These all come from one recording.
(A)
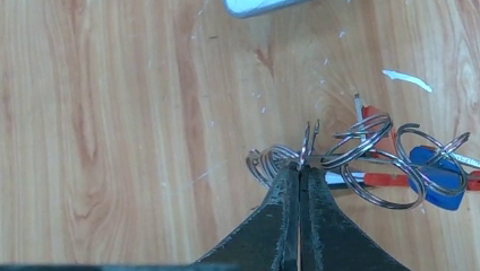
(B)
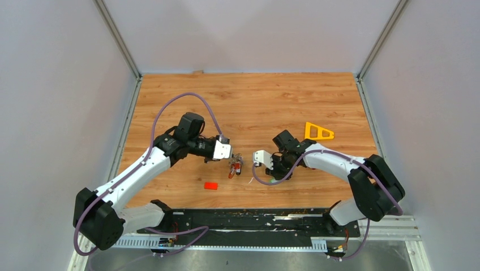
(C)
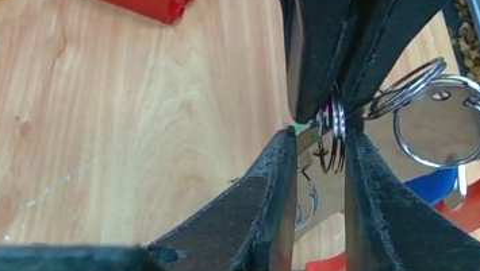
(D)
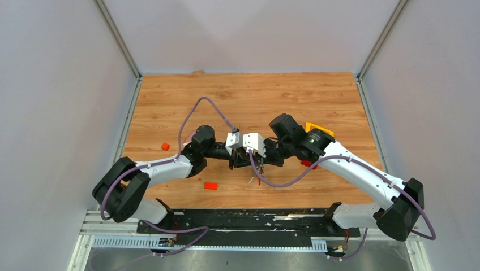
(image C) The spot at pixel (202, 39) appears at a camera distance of 0.378 metres.
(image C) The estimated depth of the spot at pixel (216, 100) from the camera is 0.354 metres.
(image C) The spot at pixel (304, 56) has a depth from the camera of 0.122 metres.
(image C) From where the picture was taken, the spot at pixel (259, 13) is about 0.387 metres away.
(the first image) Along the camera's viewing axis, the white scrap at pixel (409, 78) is 0.300 metres out.
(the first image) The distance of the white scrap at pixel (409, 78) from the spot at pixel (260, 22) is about 0.115 metres.
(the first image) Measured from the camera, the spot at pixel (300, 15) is 0.338 metres away.
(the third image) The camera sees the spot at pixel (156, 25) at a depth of 0.384 metres.
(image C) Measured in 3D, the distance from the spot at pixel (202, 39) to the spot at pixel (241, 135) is 0.076 metres.
